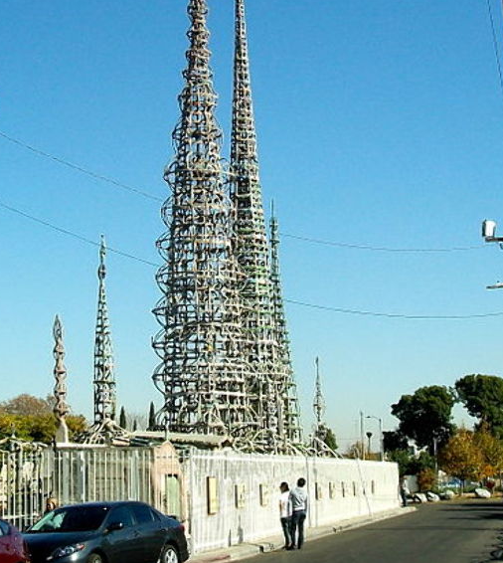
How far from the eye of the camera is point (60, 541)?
63.0 feet

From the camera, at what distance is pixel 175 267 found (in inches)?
2423

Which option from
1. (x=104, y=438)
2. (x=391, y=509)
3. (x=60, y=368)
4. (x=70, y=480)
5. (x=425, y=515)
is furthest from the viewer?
(x=391, y=509)

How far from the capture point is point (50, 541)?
19285 millimetres

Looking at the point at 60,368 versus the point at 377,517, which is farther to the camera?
the point at 377,517

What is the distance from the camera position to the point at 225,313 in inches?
2477

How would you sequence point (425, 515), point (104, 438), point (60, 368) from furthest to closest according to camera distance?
point (425, 515), point (104, 438), point (60, 368)

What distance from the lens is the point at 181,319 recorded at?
62.0 meters

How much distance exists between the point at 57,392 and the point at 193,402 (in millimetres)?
25922

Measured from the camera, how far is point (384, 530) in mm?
41318

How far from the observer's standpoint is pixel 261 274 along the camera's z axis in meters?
76.8

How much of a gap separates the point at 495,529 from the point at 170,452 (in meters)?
15.9

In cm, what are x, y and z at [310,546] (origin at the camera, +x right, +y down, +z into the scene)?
(171, 766, 3283)

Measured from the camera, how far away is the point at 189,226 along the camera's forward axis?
6118 cm

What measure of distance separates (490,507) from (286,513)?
1446 inches

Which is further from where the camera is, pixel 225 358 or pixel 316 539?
pixel 225 358

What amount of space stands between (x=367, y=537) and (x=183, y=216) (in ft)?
93.7

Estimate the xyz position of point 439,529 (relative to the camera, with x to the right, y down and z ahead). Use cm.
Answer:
(668, 880, 4042)

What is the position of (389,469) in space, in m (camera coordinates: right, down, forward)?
(8.48, 11.55, 70.14)

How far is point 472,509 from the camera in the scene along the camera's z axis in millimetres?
61663

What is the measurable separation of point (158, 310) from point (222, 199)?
701 cm

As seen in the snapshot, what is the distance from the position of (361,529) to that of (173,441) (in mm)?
9350

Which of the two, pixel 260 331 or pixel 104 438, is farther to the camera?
pixel 260 331
